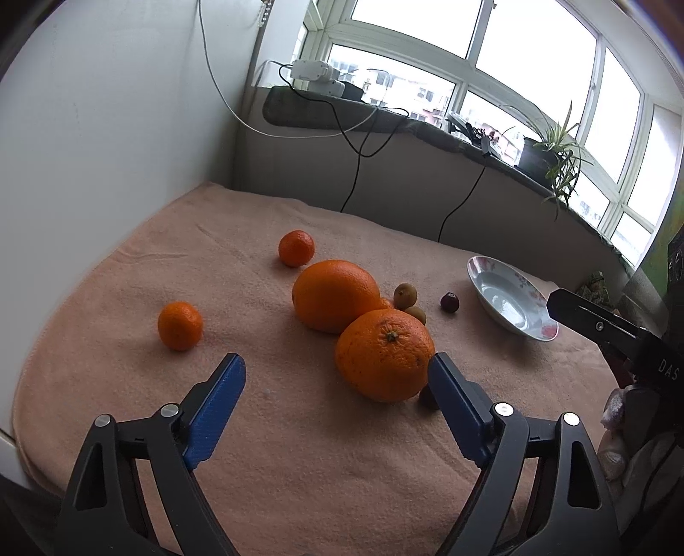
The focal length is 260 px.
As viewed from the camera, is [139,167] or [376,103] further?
[376,103]

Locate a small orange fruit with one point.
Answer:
(385, 302)

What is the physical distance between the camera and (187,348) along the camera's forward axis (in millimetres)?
171

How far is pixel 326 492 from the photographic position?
0.123 metres

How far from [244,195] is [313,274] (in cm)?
27.1

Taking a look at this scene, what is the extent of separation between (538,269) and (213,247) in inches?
33.51

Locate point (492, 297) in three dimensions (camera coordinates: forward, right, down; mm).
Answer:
(344, 232, 19)

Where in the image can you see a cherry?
(427,397)

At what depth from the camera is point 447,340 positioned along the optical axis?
260mm

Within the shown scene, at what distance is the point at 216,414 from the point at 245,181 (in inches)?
22.38

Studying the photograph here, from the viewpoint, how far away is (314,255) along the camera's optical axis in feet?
1.051

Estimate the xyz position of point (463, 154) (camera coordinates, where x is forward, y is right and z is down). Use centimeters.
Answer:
(47.4, 27.5, -28.3)

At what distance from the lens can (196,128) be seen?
0.314m

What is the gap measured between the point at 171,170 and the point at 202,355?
0.277 m

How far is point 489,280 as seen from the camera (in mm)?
368

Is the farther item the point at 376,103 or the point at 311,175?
the point at 376,103

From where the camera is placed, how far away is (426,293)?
1.042 ft

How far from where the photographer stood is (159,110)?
0.209m

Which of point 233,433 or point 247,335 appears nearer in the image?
point 233,433
